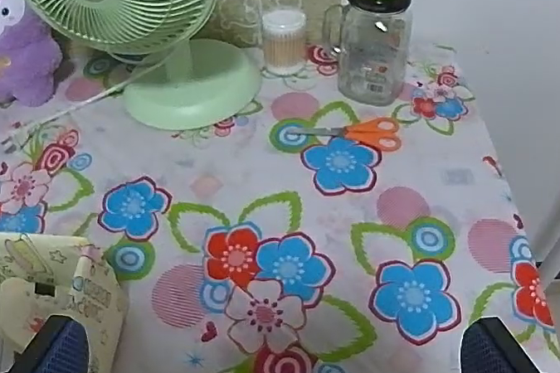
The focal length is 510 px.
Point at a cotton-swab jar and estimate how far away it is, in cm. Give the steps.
Position in the image: (284, 26)
Opposite edges: (283, 7), (283, 75)
Size in pixels = 75 - 7 = 68 px
Actual size ~ 8.7 cm
Distance = focal length * actual size / size in pixels = 510 * 8.7 / 68 = 65.2 cm
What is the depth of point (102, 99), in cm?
63.8
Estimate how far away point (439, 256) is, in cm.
45.3
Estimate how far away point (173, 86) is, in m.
0.61
